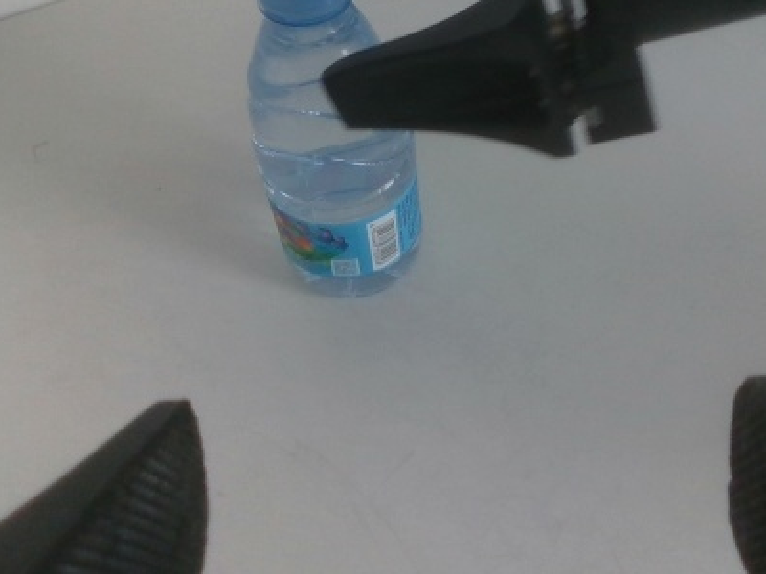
Prompt: Would the bottle remain out ahead of the end effector after it moves 0.1 m forward?
A) No B) Yes
Response: B

Prompt: Could you work out how far sideways the hand must move to line up with the bottle?
A) 0.044 m left B) 0.044 m right
Response: A

